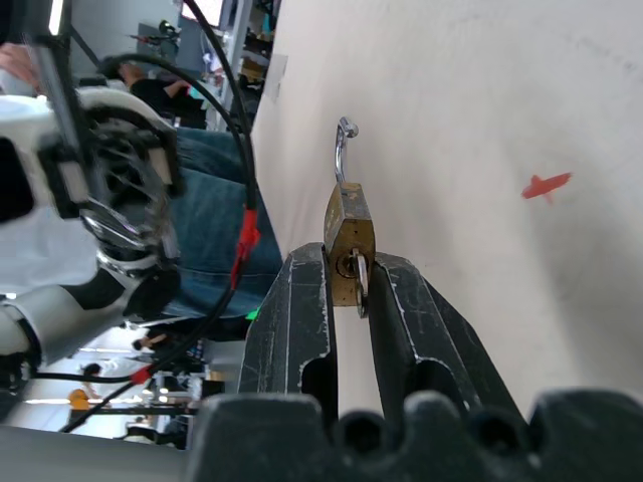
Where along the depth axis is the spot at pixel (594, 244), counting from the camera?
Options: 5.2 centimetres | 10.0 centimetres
10.0 centimetres
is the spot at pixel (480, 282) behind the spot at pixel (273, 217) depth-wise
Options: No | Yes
No
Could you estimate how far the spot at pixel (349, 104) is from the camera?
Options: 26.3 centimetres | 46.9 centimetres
26.3 centimetres
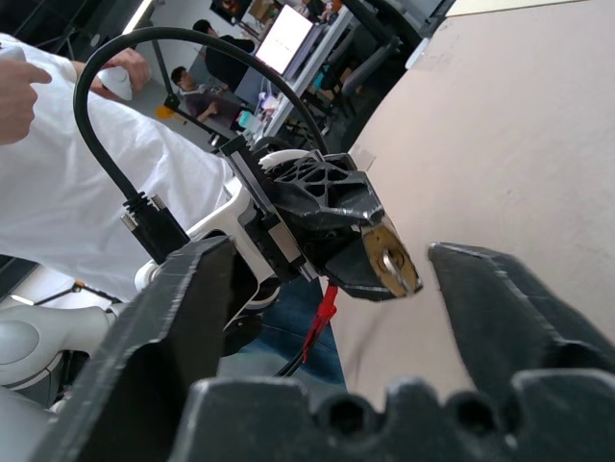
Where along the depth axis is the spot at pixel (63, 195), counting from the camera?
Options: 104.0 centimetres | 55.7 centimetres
55.7 centimetres
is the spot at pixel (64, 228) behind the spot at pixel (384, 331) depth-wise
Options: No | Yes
Yes
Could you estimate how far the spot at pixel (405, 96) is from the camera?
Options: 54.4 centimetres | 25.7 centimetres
54.4 centimetres
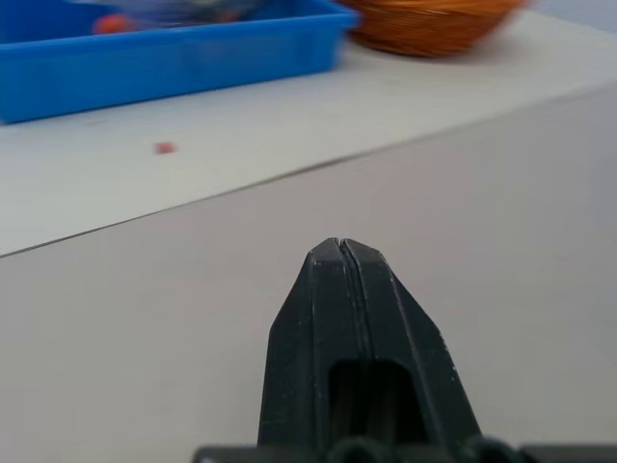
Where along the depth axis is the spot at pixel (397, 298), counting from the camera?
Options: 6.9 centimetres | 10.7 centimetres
6.9 centimetres
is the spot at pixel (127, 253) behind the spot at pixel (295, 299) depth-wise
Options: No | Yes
Yes
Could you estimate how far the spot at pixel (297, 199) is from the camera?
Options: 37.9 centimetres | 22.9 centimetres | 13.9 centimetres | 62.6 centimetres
22.9 centimetres
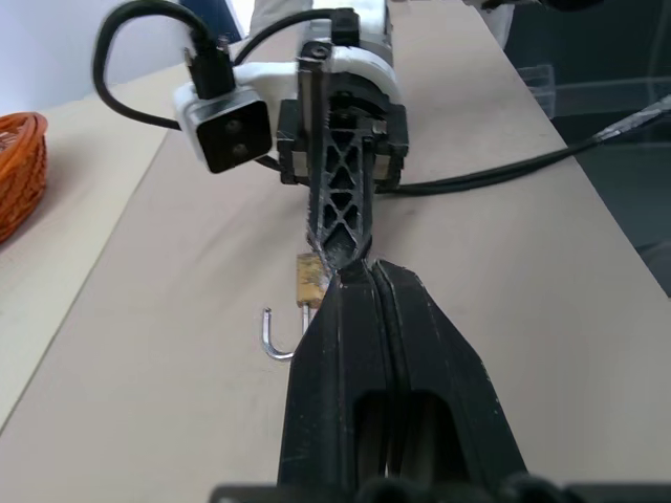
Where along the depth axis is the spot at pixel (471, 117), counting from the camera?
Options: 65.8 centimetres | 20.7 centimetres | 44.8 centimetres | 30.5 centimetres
30.5 centimetres
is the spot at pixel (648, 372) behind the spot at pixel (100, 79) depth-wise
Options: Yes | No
No
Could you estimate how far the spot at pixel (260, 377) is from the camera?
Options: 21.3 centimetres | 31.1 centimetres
21.3 centimetres
